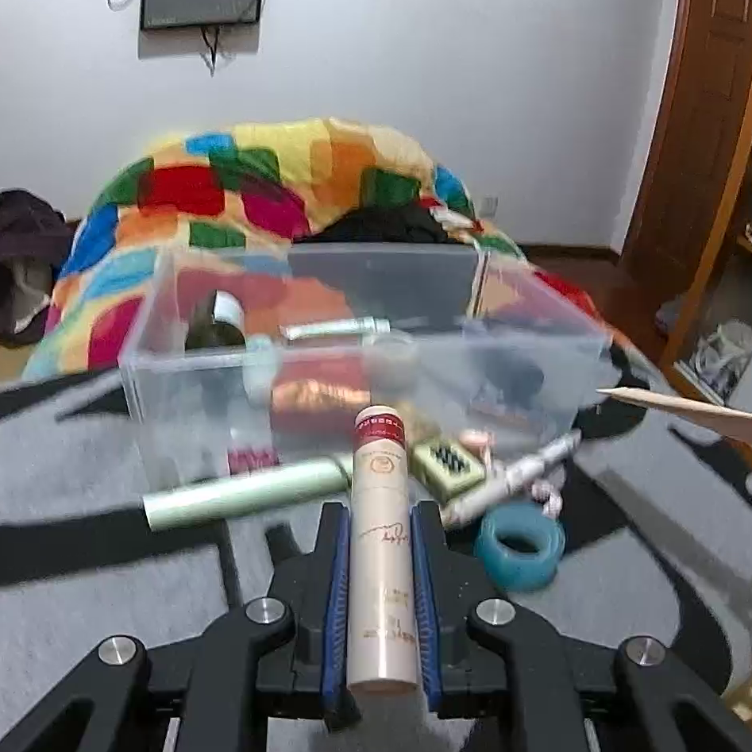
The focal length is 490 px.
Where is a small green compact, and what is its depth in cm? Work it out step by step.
Location: (447, 467)
Edges: (425, 486), (464, 447)
Apparent size = sqrt((464 - 425)^2 + (486 - 447)^2) = 55 px
Actual size: about 2.9 cm
Depth = focal length * actual size / apparent size = 490 * 2.9 / 55 = 25.8 cm
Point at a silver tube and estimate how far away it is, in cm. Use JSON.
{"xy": [336, 328], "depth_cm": 36.2}
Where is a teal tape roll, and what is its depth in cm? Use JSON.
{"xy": [522, 546], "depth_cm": 20.9}
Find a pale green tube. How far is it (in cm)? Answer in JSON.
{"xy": [248, 503], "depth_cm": 22.0}
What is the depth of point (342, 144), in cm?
88.7
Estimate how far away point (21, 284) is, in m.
0.733
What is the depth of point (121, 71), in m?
1.198
